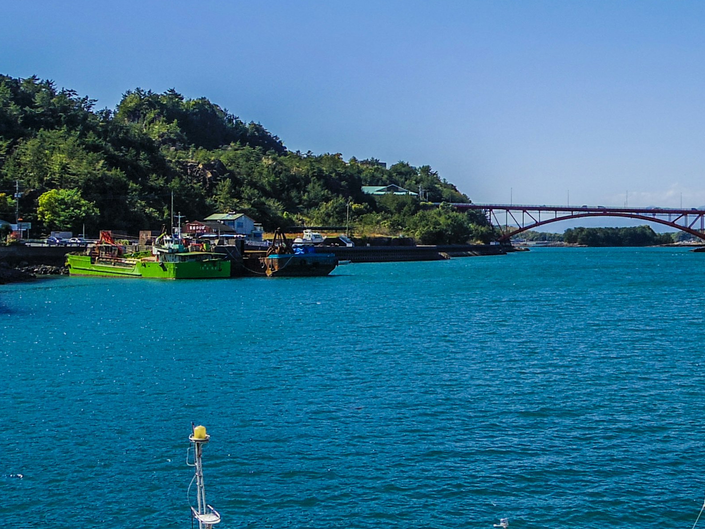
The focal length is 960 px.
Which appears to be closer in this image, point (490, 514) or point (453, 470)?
point (490, 514)

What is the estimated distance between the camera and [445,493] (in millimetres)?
27929

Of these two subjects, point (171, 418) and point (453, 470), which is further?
point (171, 418)

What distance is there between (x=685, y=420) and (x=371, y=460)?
1288 cm

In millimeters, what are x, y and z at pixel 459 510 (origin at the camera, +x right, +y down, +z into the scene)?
(2989, 6688, 26264)

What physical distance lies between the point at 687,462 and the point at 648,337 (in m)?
31.9

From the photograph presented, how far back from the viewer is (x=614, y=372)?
47.6m

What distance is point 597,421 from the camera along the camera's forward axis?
120ft

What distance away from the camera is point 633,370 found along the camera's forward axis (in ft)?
157

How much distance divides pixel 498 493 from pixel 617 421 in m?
10.4

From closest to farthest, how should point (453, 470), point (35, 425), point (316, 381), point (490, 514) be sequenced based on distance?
point (490, 514), point (453, 470), point (35, 425), point (316, 381)

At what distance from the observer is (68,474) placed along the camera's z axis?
3180 centimetres

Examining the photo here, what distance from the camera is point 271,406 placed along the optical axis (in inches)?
1629

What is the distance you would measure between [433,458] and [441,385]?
13.4m

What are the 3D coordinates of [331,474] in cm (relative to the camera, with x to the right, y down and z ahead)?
(-46, 645, 3055)

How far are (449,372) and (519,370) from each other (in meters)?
3.66

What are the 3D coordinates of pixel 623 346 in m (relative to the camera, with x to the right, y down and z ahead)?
(16.66, 5.14, 57.19)

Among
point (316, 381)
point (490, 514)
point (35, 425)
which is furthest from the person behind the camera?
point (316, 381)

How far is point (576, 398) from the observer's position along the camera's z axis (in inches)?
1616

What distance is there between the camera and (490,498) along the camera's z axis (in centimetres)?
2726

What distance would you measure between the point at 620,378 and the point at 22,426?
84.6 ft

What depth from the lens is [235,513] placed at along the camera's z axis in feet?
89.7
